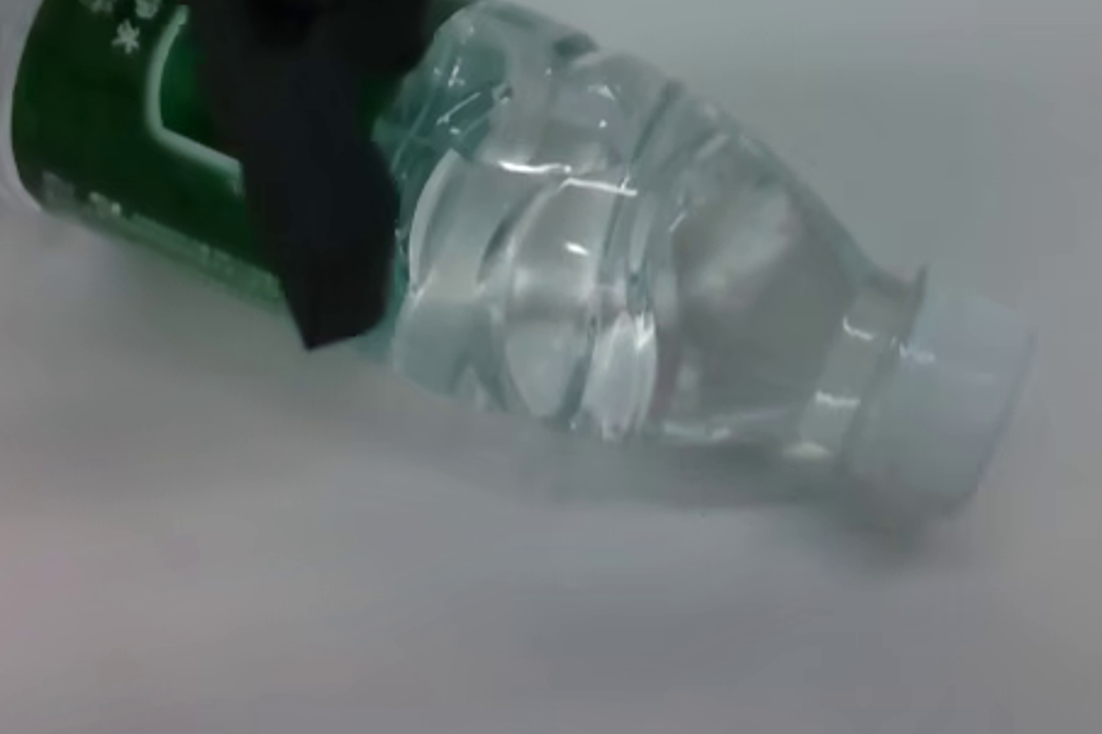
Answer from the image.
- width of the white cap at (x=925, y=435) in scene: 0.02 m.
